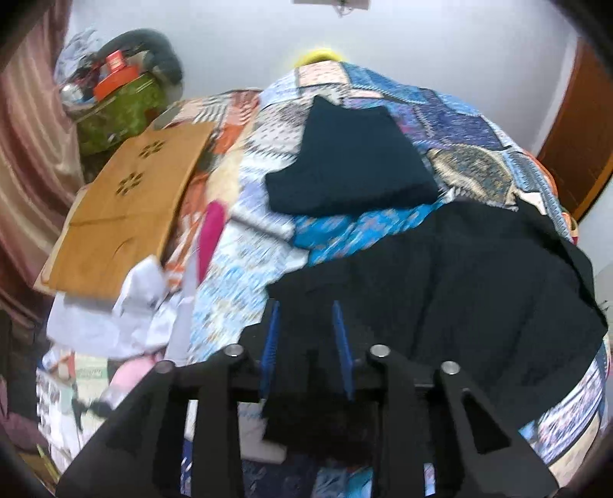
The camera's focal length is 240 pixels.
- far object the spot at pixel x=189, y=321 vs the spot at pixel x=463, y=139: the spot at pixel x=463, y=139
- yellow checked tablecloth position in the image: not found
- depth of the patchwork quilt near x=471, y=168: 13 inches
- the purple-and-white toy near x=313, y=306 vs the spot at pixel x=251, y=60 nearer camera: purple-and-white toy not found
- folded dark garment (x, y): x=353, y=164
